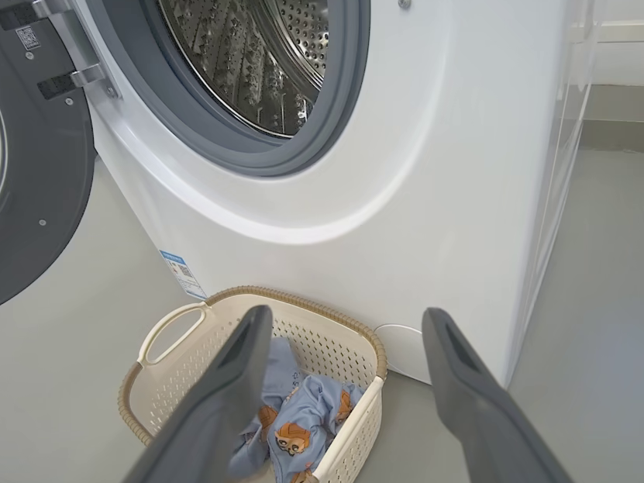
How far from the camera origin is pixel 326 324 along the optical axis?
18.53 inches

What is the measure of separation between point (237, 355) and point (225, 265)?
1.646ft

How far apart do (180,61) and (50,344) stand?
1.963 ft

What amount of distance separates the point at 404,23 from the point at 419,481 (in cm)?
43.6

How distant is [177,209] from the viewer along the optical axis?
0.540 metres

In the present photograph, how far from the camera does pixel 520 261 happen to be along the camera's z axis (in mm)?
286

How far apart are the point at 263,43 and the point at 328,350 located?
17.48 inches

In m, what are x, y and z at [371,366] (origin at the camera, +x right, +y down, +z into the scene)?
(0.058, 0.145, 0.437)

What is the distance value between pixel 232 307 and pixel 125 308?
35.2cm

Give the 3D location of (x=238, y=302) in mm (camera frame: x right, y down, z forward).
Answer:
(-117, 86, 535)

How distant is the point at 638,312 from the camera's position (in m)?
0.503

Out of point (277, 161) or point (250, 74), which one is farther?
point (250, 74)

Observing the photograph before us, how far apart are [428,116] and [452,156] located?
1.29 inches

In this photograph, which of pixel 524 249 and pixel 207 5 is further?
pixel 207 5

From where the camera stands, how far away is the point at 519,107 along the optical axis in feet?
0.733

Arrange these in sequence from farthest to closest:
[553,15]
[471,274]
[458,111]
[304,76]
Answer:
[304,76], [471,274], [458,111], [553,15]

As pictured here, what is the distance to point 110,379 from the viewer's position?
621 mm

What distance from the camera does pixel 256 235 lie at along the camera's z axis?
1.556 feet

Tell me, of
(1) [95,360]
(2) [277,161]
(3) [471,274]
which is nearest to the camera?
(3) [471,274]

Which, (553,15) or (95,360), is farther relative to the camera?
(95,360)

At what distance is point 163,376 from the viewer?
47.9 centimetres

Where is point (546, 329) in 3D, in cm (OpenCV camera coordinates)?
(31.4, 12.2, 51.5)

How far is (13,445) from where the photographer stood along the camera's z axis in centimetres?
55.6
